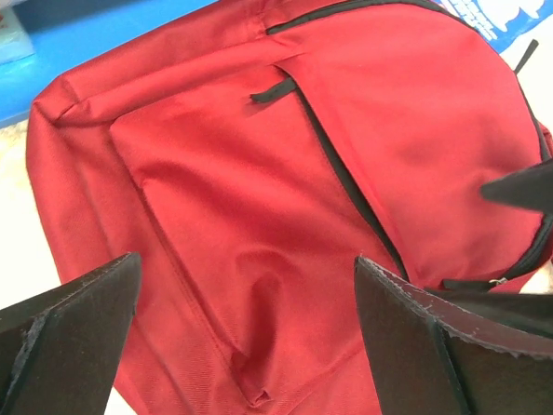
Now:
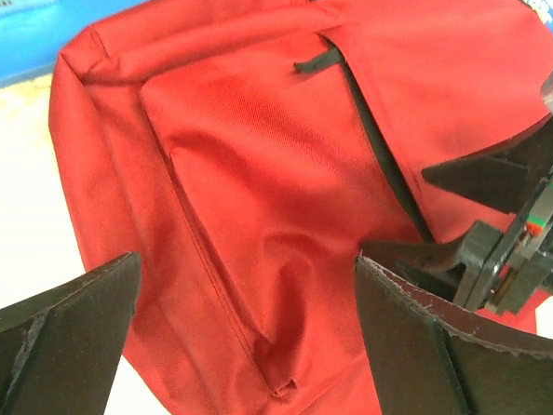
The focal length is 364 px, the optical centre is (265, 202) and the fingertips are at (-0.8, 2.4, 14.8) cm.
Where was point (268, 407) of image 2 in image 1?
out of view
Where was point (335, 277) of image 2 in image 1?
[305, 290]
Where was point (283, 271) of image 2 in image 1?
[255, 287]
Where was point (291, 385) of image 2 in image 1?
[265, 396]
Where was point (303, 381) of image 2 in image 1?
[276, 392]
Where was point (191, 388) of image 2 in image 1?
[170, 403]
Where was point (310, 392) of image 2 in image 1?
[286, 402]
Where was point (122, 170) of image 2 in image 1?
[96, 203]
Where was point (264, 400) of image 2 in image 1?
[242, 412]
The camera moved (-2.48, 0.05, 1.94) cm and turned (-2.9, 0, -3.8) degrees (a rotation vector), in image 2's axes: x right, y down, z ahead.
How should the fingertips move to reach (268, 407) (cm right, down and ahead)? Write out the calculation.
Match in image 1: out of view, so can't triangulate
Depth ≈ 23.5 cm
Right of the camera ≈ 0.2 cm
Down from the camera ≈ 13.4 cm
Offset = (right, down, depth) − fingertips = (0.2, 13.4, 23.5) − (-0.8, 2.4, 14.8) = (1.0, 11.0, 8.7) cm
Between the fingers? no
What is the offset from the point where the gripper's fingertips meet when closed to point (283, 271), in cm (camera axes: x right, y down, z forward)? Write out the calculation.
Match in image 1: (255, 287)
Lens distortion: small
With the camera's turn undone = (255, 287) rotated by (2.9, 0, 3.8) degrees = (250, 267)
Shift in x = 250 − 283 = -33 px
Pixels from centre = 250 − 265 = -15 px
Depth = (focal length × move right − pixels from centre × move ahead) ÷ shift = (364 × (-2.48) − (-15) × 1.94) ÷ (-33) = (-902.72 − (-29.1)) ÷ (-33) = -873.62 ÷ (-33) = 26.5 cm
Right of the camera = (x − centre x) × depth ÷ focal length = (283 − 265) × 26.5 ÷ 364 = 1.3 cm
Down from the camera = (y − centre y) × depth ÷ focal length = (271 − 202) × 26.5 ÷ 364 = 5.0 cm
Offset = (right, down, depth) − fingertips = (1.3, 5.0, 26.5) − (-0.8, 2.4, 14.8) = (2.1, 2.6, 11.7) cm
Between the fingers? no
